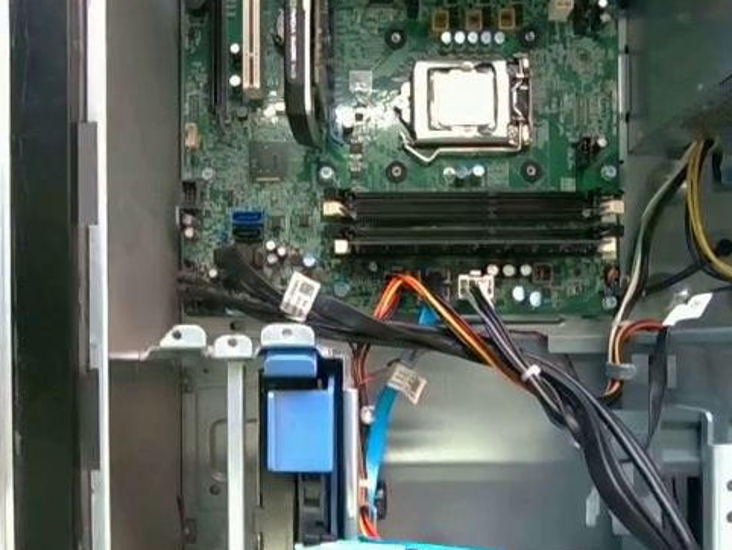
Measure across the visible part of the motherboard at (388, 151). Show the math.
Physical span ≈ 24.5 cm
Endpoints: (183, 151), (618, 151)
Apparent span = 618 − 183 = 435 px
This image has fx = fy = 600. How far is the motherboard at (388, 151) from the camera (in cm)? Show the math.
Distance from the camera = focal length × physical span / apparent span = 600 × 24.5 / 435 = 33.8 cm
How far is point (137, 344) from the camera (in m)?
0.265
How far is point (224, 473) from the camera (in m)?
0.352
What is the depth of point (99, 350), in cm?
18.6
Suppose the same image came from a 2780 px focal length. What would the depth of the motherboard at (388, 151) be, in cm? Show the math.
Distance from the camera = focal length × physical span / apparent span = 2780 × 24.5 / 435 = 156.6 cm
